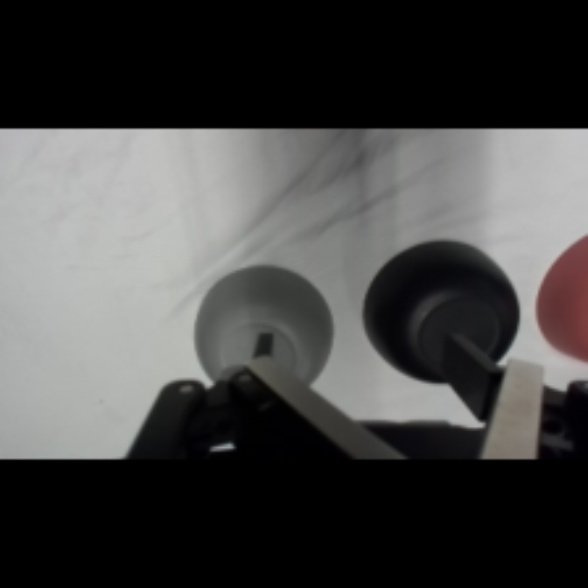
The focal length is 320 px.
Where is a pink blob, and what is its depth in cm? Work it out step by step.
Location: (565, 292)
Edges: (561, 253), (561, 350)
Size in pixels = 350 - 253 = 97 px
Actual size ≈ 12.1 cm
Depth = focal length * actual size / size in pixels = 320 * 12.1 / 97 = 39.9 cm
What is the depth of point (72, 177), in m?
0.353
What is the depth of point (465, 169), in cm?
34.1
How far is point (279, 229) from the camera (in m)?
0.367
